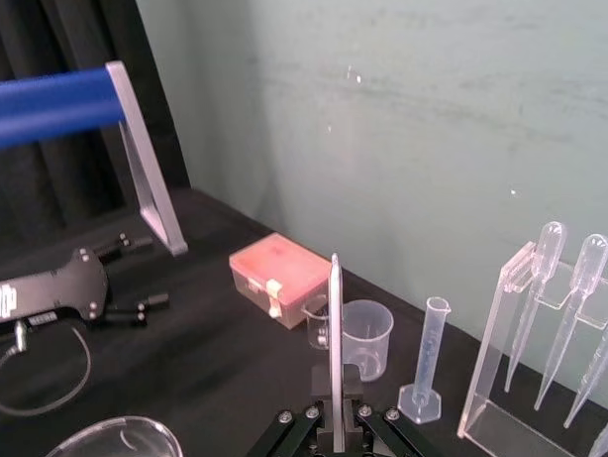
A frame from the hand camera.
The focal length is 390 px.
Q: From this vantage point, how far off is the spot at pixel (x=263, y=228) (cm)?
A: Roughly 67.5 centimeters.
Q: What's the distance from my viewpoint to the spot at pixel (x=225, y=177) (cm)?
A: Looks like 131.9 centimeters.
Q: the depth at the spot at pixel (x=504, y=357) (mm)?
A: Roughly 413 millimeters.
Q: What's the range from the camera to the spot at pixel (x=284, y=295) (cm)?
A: Depth: 44.9 centimeters.
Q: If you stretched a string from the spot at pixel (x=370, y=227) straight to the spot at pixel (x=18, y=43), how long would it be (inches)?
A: Estimated: 34.3 inches.
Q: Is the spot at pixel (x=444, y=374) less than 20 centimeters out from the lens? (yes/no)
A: No.
